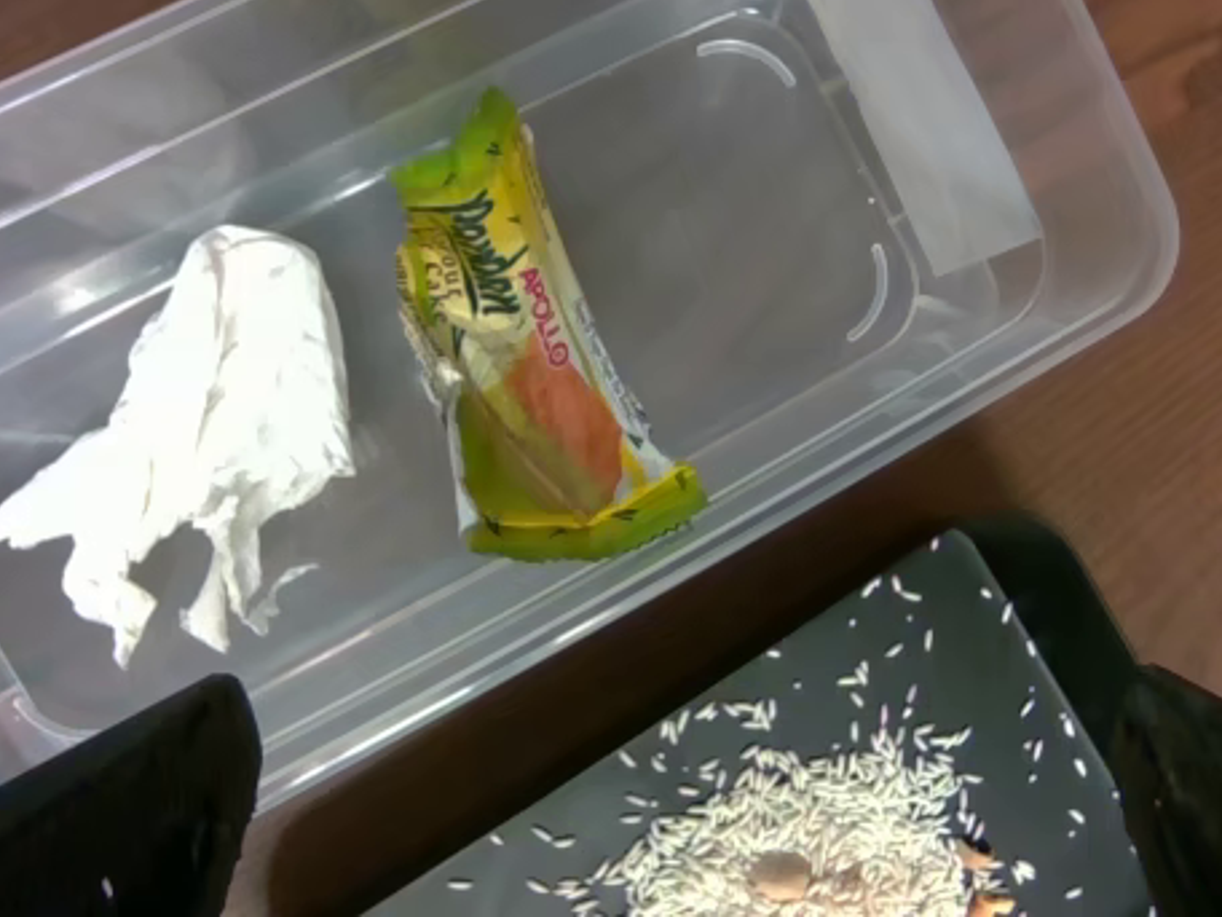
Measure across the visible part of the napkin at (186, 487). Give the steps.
Real span ~ 10.3 cm
Edge pixels: (83, 614), (333, 310)
Apparent span = sqrt((333 - 83)**2 + (614 - 310)**2) = 394 px
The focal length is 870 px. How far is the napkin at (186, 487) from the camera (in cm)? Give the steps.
Depth = focal length * real span / apparent span = 870 * 10.3 / 394 = 22.7 cm
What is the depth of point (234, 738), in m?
0.09
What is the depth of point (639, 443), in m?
0.19
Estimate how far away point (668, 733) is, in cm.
26.1
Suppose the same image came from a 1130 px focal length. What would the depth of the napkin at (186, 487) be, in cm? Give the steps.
Depth = focal length * real span / apparent span = 1130 * 10.3 / 394 = 29.5 cm
